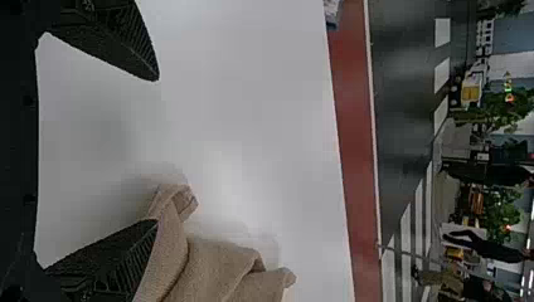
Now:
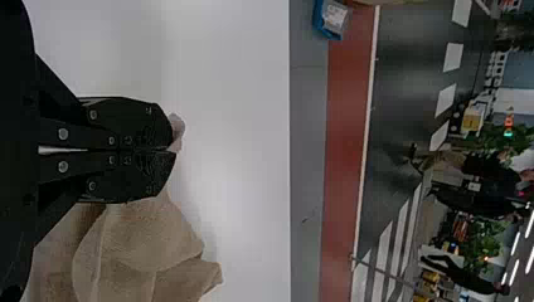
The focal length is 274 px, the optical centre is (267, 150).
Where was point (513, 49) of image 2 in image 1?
[498, 16]
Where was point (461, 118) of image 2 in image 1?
[459, 91]
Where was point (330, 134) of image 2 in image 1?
[339, 124]
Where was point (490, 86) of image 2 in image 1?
[482, 55]
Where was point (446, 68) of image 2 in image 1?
[438, 43]
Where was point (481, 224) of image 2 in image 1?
[496, 193]
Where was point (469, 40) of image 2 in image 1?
[454, 13]
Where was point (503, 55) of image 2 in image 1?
[489, 23]
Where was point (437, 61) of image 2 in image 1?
[428, 37]
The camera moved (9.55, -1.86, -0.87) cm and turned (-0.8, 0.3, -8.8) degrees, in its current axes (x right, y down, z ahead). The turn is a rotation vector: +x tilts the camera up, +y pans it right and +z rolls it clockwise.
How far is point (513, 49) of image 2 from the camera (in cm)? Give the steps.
Same point in image 1: (498, 16)
Lens distortion: small
Corrected for the turn = (498, 16) rotated by (0.8, -0.3, 8.8) degrees = (515, 49)
Parallax in x = 515 − 513 = 2 px, too small to triangulate
Estimated depth ≈ 1060.3 cm
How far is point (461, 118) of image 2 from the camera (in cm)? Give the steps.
Same point in image 1: (459, 91)
Lens distortion: small
Corrected for the turn = (459, 91) rotated by (0.8, -0.3, 8.8) degrees = (464, 117)
Parallax in x = 464 − 461 = 3 px, too small to triangulate
Estimated depth ≈ 738.7 cm
